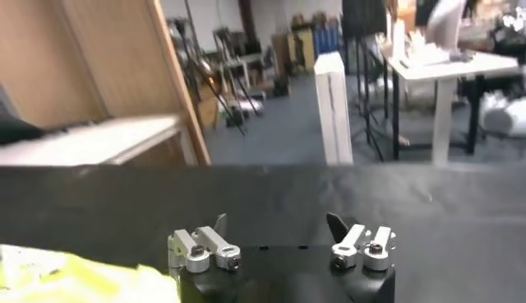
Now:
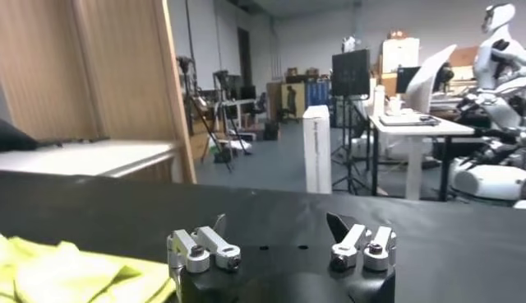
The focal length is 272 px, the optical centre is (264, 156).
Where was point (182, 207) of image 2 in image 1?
[188, 196]
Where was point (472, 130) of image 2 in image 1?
[514, 63]
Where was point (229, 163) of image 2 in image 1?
[242, 126]
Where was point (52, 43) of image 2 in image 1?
[36, 20]
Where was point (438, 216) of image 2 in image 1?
[493, 184]
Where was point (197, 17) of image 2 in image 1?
out of view
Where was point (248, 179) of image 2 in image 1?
[263, 141]
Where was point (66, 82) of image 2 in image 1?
[61, 62]
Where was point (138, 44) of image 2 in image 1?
[124, 9]
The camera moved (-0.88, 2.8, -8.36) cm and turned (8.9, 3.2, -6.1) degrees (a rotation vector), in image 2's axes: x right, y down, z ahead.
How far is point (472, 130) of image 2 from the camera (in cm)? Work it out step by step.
Same point in image 1: (514, 63)
Lens distortion: small
Without the rotation = (514, 63) rotated by (-8.9, -3.2, 6.1) degrees = (486, 135)
Parallax in x = 486 - 472 = 14 px
Pixels from centre = 486 - 264 = 222 px
Depth = (focal length · move right - pixels from centre · move ahead) / parallax = (272 · (-0.88) - 222 · (-8.36)) / 14 = (-239.36 - (-1855.92)) / 14 = 1616.56 / 14 = 115.5 cm
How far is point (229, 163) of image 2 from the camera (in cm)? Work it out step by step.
Same point in image 1: (242, 126)
Lens distortion: small
Without the rotation = (242, 126) rotated by (-8.9, -3.2, 6.1) degrees = (228, 165)
Parallax in y = 165 - 163 = 2 px, too small to triangulate
Depth by eye ≈ 387.6 cm
